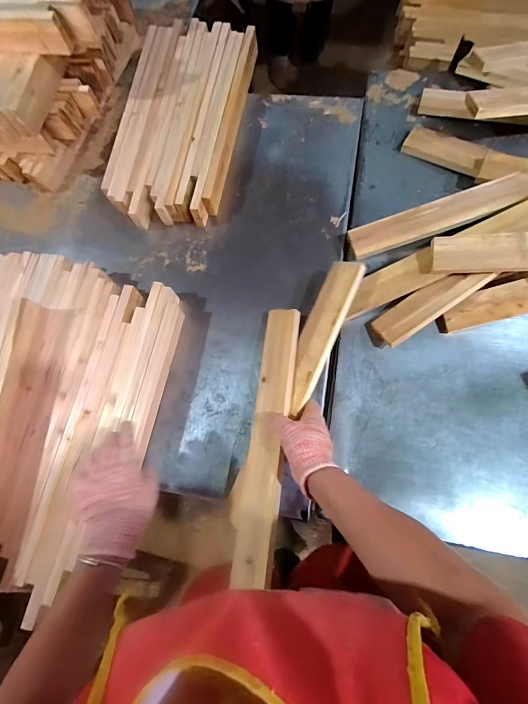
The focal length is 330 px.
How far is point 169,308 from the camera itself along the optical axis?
24.95 inches

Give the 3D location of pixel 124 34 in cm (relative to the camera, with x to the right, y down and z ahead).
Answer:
(-35.1, -79.6, 83.8)

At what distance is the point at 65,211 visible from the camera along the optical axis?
785 millimetres

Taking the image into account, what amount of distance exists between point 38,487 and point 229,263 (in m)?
0.540

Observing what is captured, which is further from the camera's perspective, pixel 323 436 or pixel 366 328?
pixel 366 328

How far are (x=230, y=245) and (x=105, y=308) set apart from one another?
0.288 m

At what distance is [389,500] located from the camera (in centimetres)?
55.5

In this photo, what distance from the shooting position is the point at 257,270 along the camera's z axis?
708 millimetres

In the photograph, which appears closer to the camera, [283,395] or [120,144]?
[283,395]

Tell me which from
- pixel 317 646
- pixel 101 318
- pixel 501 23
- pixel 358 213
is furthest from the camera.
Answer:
pixel 501 23

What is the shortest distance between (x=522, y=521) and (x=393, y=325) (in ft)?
1.232

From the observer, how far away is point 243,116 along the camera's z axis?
81.5cm

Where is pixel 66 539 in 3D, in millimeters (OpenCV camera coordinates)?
(-314, 298, 530)

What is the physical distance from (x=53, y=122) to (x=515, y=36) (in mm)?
1284

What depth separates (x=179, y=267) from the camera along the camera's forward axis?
28.33 inches

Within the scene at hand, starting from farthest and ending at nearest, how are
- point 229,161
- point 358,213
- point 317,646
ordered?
point 229,161
point 358,213
point 317,646

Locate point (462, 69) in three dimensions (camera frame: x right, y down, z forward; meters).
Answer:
(0.456, -0.649, 0.767)

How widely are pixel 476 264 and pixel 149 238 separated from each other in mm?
649

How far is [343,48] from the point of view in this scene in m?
1.743

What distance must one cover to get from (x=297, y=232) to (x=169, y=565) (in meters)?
1.233

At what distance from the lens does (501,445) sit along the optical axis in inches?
22.73

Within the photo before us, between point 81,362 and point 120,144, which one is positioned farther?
point 120,144

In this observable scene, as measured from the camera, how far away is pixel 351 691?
18.3cm
